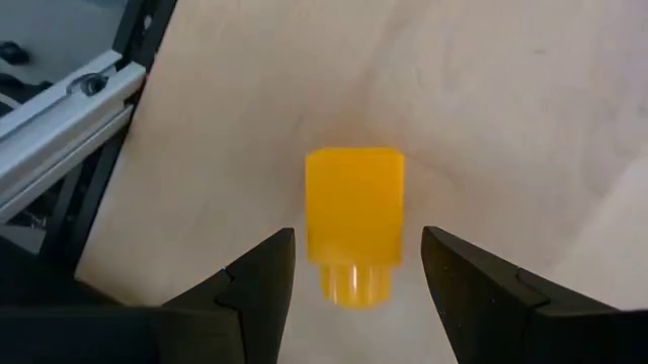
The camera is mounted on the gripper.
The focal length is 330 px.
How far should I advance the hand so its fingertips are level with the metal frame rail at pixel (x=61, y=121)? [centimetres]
2.4
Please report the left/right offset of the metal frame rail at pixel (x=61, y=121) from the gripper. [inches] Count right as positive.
-4.3
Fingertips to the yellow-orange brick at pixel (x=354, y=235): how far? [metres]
0.006
